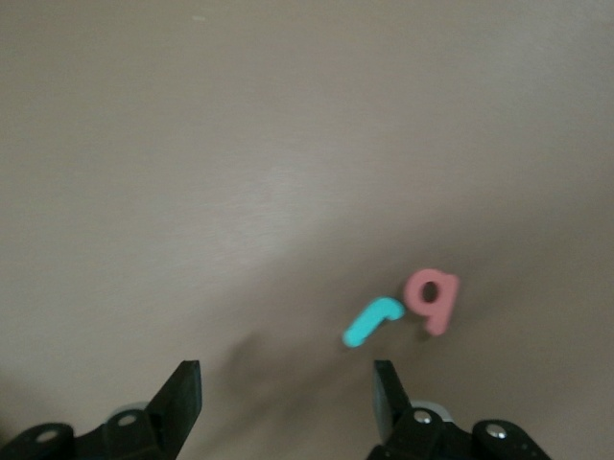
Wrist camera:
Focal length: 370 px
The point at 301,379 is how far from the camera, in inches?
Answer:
7.9 in.
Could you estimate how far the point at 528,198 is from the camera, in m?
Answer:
0.203 m.
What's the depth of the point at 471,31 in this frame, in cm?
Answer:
20.6 cm.
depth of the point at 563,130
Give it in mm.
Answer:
204 mm.
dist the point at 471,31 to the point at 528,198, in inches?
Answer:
3.9 in.
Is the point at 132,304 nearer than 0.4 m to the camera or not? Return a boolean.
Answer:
True
